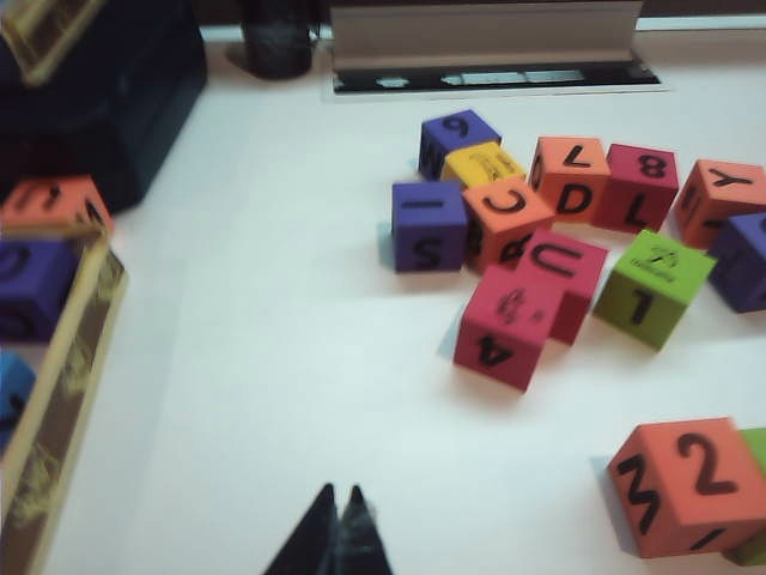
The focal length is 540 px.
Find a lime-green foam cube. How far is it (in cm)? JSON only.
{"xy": [655, 280], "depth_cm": 34.5}
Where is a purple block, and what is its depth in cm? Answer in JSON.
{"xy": [429, 228], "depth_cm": 38.2}
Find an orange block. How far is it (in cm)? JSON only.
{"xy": [687, 478], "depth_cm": 25.8}
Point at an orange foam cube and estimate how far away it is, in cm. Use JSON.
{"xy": [67, 200], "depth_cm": 38.5}
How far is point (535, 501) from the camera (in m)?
0.298
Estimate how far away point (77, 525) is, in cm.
28.3
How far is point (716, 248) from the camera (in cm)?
40.5
